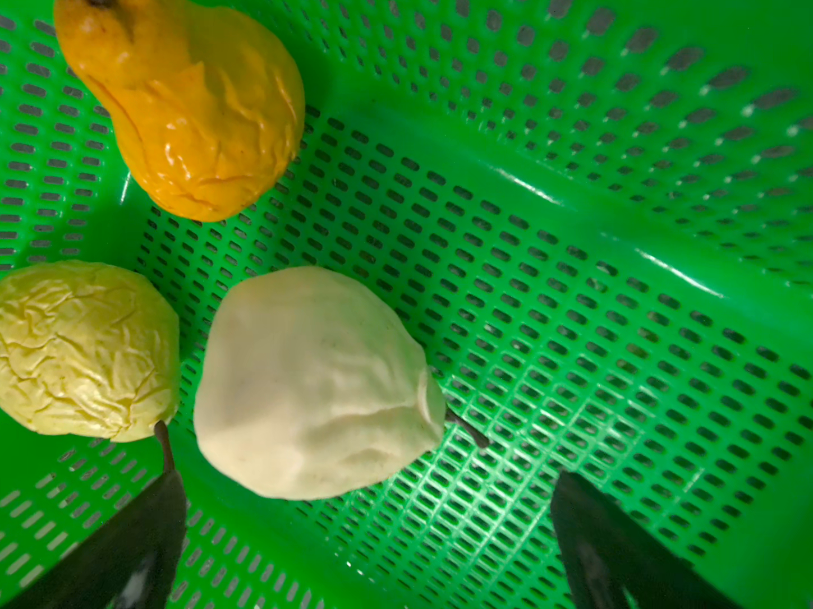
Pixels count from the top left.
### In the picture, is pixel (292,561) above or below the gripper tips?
Below.

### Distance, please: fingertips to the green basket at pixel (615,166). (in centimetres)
10.4 cm.

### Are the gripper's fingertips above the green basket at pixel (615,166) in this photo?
No.

